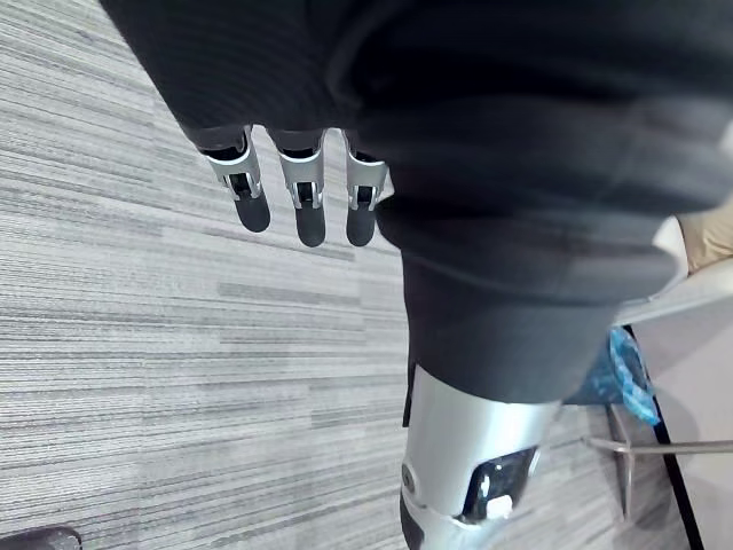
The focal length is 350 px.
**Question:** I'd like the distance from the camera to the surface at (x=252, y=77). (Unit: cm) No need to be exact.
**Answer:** Estimated at 6 cm.

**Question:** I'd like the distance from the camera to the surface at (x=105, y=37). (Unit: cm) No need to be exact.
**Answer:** Estimated at 60 cm.

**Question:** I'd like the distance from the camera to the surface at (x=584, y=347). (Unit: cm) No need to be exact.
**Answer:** Estimated at 6 cm.

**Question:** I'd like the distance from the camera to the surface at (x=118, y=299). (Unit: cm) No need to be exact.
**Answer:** Estimated at 52 cm.

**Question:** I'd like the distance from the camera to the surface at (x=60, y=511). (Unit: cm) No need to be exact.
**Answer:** Estimated at 43 cm.

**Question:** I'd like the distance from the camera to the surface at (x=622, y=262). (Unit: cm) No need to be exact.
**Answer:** Estimated at 5 cm.

